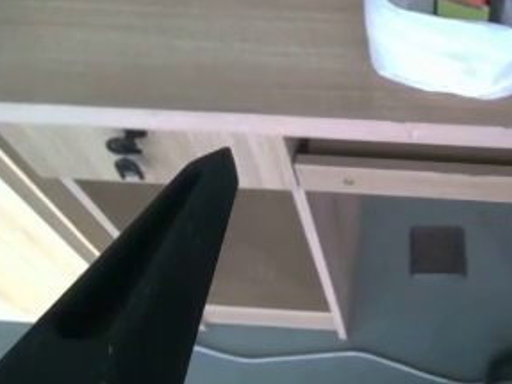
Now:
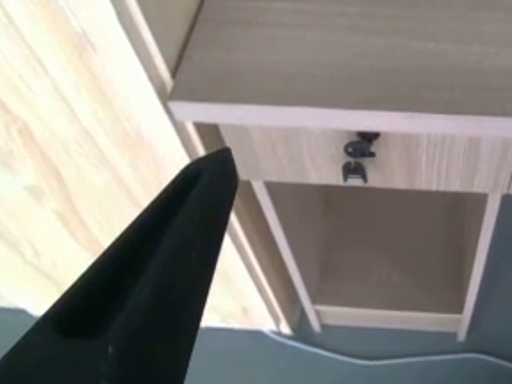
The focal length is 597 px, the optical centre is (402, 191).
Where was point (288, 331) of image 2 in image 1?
hidden
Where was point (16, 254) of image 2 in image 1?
out of view
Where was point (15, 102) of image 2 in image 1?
out of view
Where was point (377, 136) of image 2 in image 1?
[144, 133]
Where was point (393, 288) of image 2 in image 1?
[268, 286]
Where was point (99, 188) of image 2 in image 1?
out of view
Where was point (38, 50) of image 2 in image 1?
out of view
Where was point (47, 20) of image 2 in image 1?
out of view
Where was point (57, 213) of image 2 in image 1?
out of view
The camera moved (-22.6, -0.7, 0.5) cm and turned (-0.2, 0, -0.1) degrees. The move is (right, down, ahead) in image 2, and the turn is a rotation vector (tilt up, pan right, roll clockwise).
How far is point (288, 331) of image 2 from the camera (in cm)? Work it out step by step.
In image 1: hidden, so can't triangulate
Estimated depth ≈ 112.9 cm
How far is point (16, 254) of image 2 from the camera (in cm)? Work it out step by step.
In image 1: out of view, so can't triangulate
Estimated depth ≈ 85.9 cm
